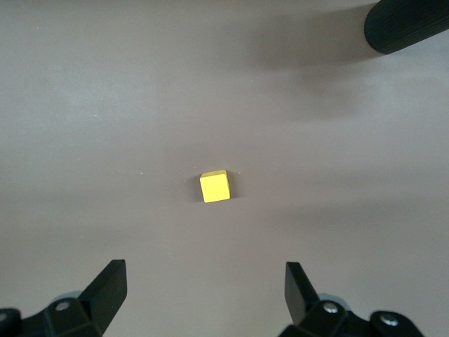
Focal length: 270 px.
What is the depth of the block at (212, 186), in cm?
53.0
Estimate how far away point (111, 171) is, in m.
0.556
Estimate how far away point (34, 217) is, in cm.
57.4
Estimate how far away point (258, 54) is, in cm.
51.6
